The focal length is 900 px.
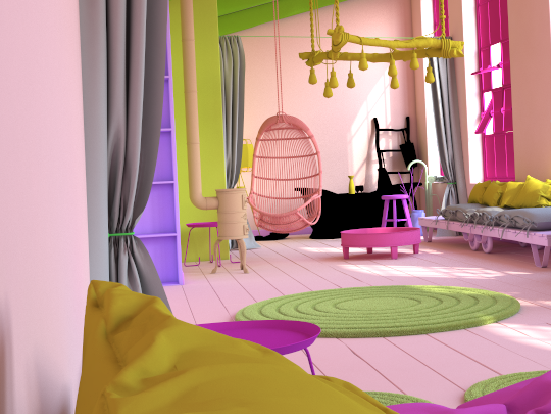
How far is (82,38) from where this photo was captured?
3.53 metres

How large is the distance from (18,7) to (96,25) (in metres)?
1.91

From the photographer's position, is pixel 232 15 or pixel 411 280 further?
pixel 232 15

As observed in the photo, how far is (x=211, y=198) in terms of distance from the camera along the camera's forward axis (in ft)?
29.5

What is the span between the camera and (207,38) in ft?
34.0

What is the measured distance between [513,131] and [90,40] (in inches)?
303

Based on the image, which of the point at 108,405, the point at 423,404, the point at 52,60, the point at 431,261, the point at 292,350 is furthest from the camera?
the point at 431,261

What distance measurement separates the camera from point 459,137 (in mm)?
12153

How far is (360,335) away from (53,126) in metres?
3.24

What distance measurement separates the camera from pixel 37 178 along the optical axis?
185cm

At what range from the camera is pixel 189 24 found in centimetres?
889

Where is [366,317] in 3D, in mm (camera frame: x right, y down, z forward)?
(567, 681, 5598)

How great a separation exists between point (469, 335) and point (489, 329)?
8.0 inches

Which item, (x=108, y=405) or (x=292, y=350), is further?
(x=292, y=350)

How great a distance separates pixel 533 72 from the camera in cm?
978

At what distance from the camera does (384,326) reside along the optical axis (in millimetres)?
5229

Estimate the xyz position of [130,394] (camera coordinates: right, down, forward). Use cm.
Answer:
(-14, 18, 88)

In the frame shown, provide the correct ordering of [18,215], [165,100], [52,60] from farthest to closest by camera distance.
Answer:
[165,100], [52,60], [18,215]

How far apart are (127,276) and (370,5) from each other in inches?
437

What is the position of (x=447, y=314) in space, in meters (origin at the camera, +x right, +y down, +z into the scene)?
(1.05, 0.65, 5.48)

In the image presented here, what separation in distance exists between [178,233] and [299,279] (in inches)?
45.8

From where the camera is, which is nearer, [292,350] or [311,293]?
[292,350]

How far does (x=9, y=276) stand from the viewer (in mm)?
1419
